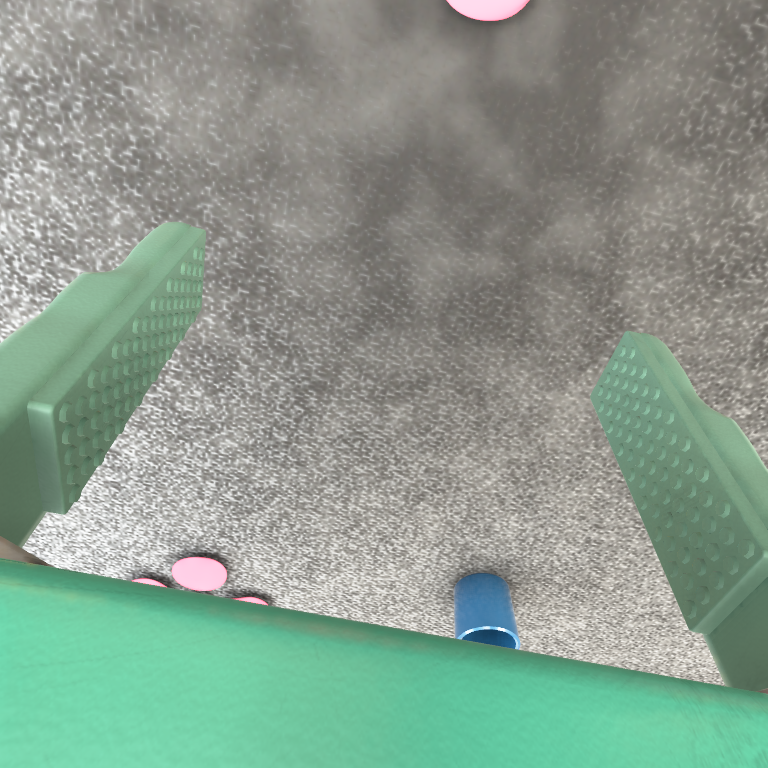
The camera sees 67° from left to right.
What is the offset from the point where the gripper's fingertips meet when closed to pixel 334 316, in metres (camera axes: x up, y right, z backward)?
(0.032, -0.043, -0.267)

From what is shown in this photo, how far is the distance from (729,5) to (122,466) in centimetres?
53.4

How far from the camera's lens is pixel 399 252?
1.255 ft

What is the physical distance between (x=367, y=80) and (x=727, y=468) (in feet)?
0.98

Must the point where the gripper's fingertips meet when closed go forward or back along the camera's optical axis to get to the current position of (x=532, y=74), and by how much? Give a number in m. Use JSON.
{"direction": "forward", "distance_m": 0.175}

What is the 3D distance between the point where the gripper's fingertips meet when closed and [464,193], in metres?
0.24

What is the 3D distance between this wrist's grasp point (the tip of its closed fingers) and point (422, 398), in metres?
0.31

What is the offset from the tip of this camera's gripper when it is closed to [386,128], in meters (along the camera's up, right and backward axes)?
(0.135, -0.006, -0.194)

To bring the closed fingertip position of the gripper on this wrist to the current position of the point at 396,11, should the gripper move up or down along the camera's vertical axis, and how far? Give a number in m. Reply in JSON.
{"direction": "up", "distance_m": 0.182}

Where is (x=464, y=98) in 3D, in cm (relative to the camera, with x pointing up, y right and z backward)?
(16.3, 4.6, -32.8)

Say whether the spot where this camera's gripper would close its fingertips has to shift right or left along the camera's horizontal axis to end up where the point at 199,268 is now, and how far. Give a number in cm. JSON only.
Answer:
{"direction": "left", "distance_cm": 5.1}

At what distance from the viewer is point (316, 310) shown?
410mm

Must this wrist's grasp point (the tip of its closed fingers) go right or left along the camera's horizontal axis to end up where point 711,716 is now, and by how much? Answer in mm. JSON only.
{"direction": "right", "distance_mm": 20}

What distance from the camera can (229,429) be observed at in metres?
0.48

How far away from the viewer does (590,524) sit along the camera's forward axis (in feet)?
1.72

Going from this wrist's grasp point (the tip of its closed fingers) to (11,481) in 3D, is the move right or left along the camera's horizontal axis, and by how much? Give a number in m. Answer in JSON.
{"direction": "left", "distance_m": 0.057}

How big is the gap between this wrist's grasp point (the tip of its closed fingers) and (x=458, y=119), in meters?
0.24

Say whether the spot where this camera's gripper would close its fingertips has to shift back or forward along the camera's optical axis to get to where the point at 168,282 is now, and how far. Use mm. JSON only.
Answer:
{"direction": "back", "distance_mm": 31}

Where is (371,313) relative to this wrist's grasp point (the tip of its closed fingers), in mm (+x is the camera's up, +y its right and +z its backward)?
(34, -16, -264)

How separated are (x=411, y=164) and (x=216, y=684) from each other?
34.7 centimetres
